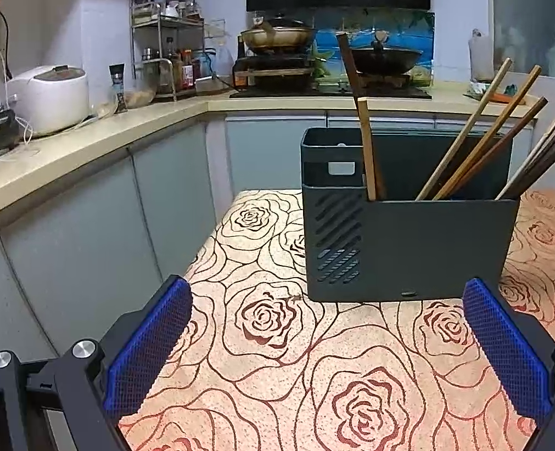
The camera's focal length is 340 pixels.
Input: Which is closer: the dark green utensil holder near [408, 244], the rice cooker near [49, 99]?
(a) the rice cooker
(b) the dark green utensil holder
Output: b
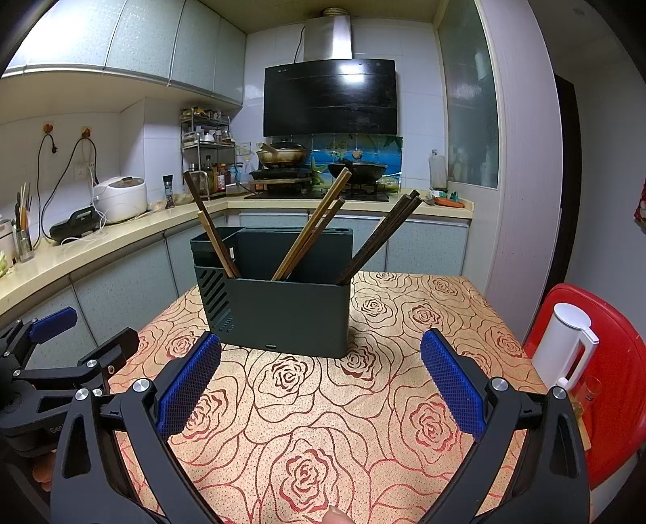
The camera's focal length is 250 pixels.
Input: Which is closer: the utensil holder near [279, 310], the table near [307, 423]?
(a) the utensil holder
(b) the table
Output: b
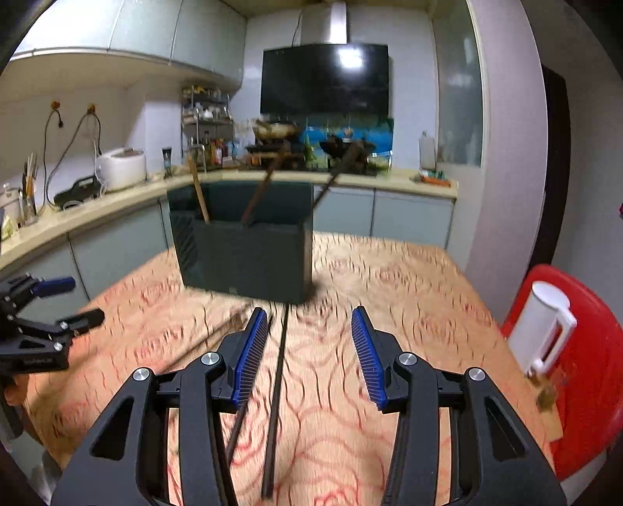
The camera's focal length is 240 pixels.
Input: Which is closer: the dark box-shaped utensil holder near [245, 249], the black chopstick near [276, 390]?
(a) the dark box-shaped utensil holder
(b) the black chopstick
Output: b
